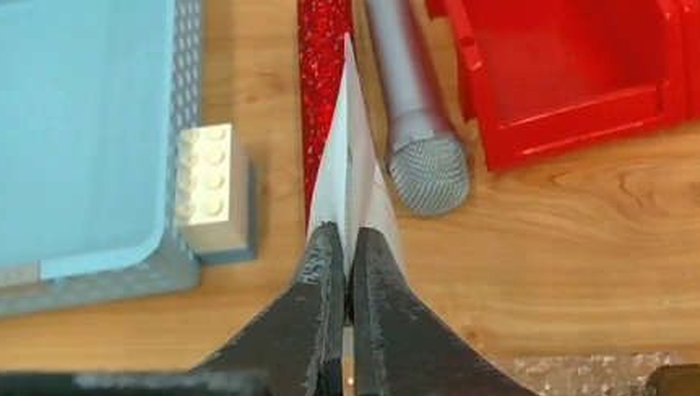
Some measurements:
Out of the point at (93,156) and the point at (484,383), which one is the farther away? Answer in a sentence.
Of the point at (93,156) and the point at (484,383), the camera is farther from the point at (93,156).

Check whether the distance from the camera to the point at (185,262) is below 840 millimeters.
Yes

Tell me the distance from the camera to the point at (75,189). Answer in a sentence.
Seen from the camera, the point at (75,189) lies at a depth of 475 millimeters.

